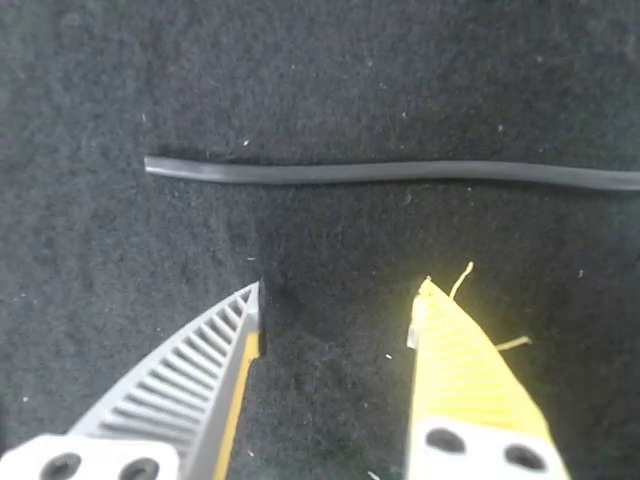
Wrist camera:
In the actual world, the spot at (611, 437) is how far from the spot at (348, 111)?
5.0 in
From this vantage point, how far off is the spot at (634, 133)?
4.8 in
depth from camera for the spot at (198, 130)
4.7 in
Tell me the distance from the camera to the spot at (60, 434).
5.3 in
Estimate how far from the lens the spot at (51, 185) is.
4.8 in
Kindly provide the distance between the spot at (60, 434) and the spot at (198, 130).
3.8 in
Not the pixel distance, the real one: how far is the spot at (51, 185) from the spot at (611, 277)?
6.2 in
